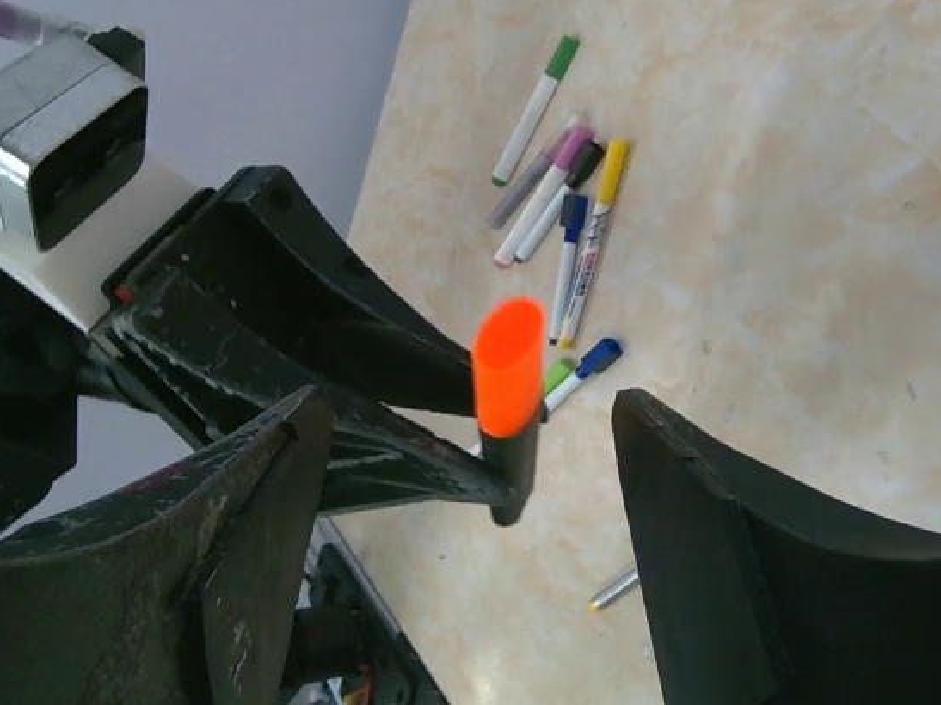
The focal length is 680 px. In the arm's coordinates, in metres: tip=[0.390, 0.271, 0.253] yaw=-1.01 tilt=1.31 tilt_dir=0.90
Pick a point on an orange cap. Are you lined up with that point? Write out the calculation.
Orange cap: pixel (510, 346)
Where the gripper would land if lowered straight down: (898, 439)
Error right in the image ~ -0.009 m
Error up in the image ~ 0.015 m
Image right, in the arm's axes = (cos(yaw), sin(yaw)) = (cos(-1.01), sin(-1.01)) = (0.532, -0.847)
Image up, in the arm's axes = (-sin(yaw), cos(yaw)) = (0.847, 0.532)
Move = error right * image right + error up * image up = -0.009 * (0.532, -0.847) + 0.015 * (0.847, 0.532) = (0.008, 0.016) m
Target = tip + move = (0.390, 0.271) + (0.008, 0.016) = (0.398, 0.287) m
Length of the move = sqrt(0.008**2 + 0.016**2) = 0.018 m
Lined up (within 0.02 m)? 0.018 < 0.02, so yes
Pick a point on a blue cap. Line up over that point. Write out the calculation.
Blue cap: pixel (604, 355)
Where the gripper would land if lowered straight down: (898, 439)
Error right in the image ~ -0.155 m
Error up in the image ~ 0.061 m
Image right, in the arm's axes = (cos(yaw), sin(yaw)) = (cos(-1.01), sin(-1.01)) = (0.532, -0.847)
Image up, in the arm's axes = (-sin(yaw), cos(yaw)) = (0.847, 0.532)
Move = error right * image right + error up * image up = -0.155 * (0.532, -0.847) + 0.061 * (0.847, 0.532) = (-0.031, 0.164) m
Target = tip + move = (0.390, 0.271) + (-0.031, 0.164) = (0.359, 0.435) m
Length of the move = sqrt((-0.031)**2 + 0.164**2) = 0.167 m
Lined up before the move (within 0.02 m)? 0.167 >= 0.02, so no
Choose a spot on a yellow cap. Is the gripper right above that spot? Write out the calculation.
Yellow cap: pixel (616, 150)
Where the gripper would land if lowered straight down: (898, 439)
Error right in the image ~ -0.133 m
Error up in the image ~ 0.190 m
Image right, in the arm's axes = (cos(yaw), sin(yaw)) = (cos(-1.01), sin(-1.01)) = (0.532, -0.847)
Image up, in the arm's axes = (-sin(yaw), cos(yaw)) = (0.847, 0.532)
Move = error right * image right + error up * image up = -0.133 * (0.532, -0.847) + 0.190 * (0.847, 0.532) = (0.090, 0.214) m
Target = tip + move = (0.390, 0.271) + (0.090, 0.214) = (0.480, 0.485) m
Length of the move = sqrt(0.090**2 + 0.214**2) = 0.232 m
Lined up (within 0.02 m)? 0.232 >= 0.02, so no
